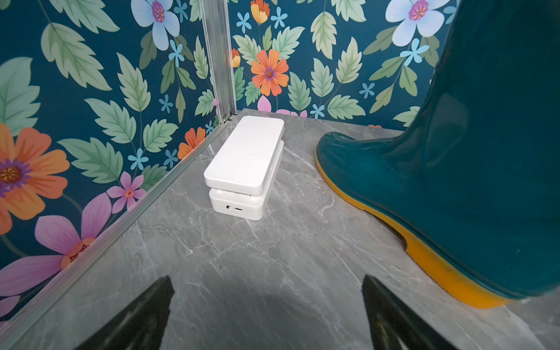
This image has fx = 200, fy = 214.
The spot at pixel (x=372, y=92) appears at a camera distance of 389 mm.
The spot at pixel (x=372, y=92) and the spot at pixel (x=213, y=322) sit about 431 mm from each other.
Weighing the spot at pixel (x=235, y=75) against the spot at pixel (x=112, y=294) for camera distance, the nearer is the spot at pixel (x=112, y=294).
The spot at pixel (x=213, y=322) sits 162 mm from the camera.
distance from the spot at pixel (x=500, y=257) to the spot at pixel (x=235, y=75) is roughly 489 mm
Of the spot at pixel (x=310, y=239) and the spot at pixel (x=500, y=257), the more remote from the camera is the spot at pixel (x=310, y=239).
